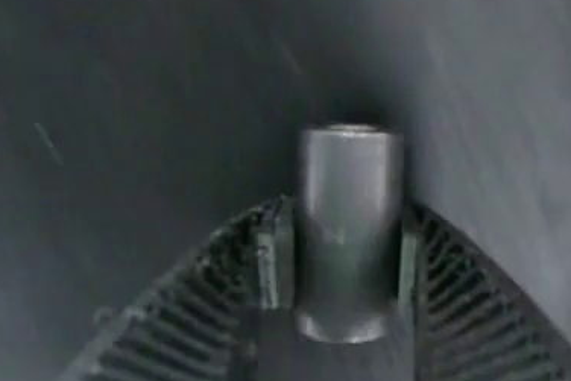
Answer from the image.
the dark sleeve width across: 1.8 cm.
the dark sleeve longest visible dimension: 4.1 cm.
